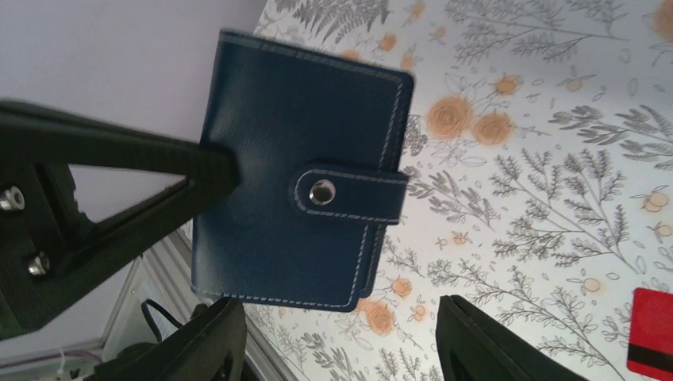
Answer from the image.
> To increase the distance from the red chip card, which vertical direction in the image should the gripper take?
Up
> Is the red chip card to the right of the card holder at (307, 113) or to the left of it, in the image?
Right
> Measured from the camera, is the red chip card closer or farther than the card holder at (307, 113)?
Farther
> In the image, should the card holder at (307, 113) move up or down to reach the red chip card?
Down
